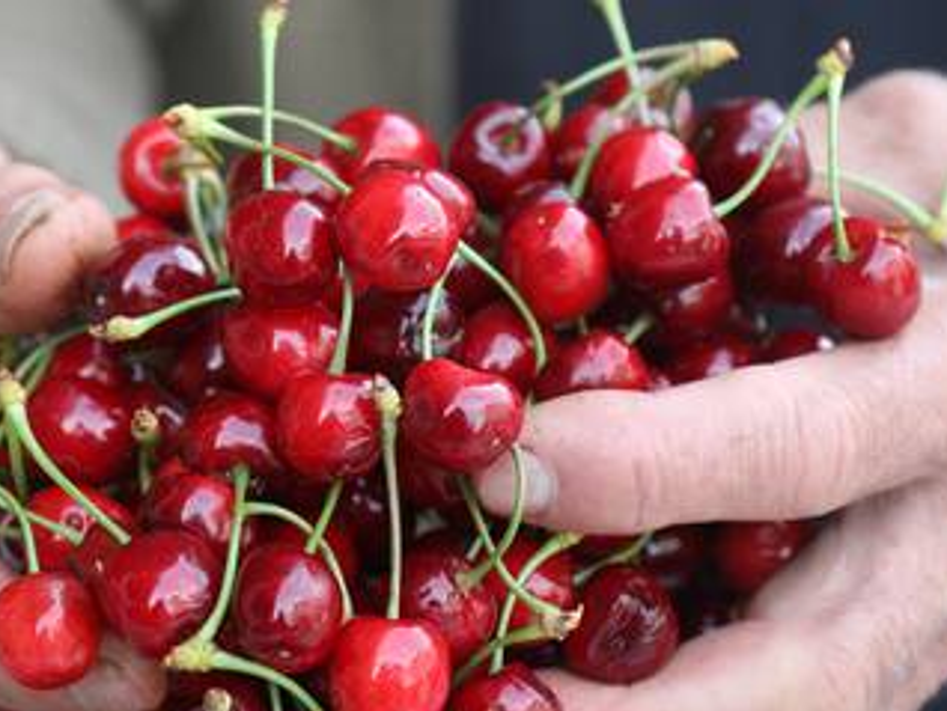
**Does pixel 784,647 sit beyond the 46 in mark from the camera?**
no

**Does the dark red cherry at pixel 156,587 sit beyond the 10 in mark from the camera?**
yes

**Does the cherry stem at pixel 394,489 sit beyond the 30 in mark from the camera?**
no

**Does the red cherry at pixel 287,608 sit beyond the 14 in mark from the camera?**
yes

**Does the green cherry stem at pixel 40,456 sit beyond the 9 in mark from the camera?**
yes

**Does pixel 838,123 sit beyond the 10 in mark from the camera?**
yes

